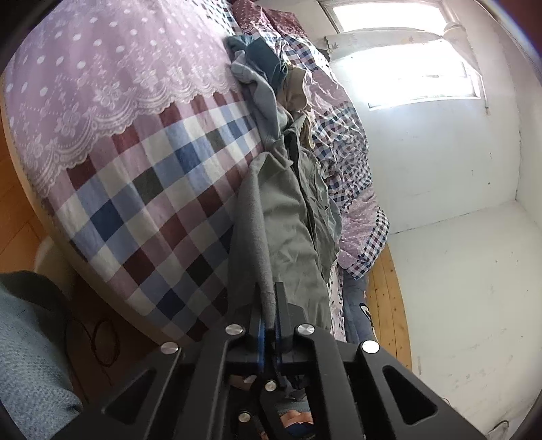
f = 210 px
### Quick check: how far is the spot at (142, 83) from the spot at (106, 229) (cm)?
13.4

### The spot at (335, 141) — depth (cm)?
87.3

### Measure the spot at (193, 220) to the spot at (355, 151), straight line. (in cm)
109.6

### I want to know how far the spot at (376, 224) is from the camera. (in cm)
112.8

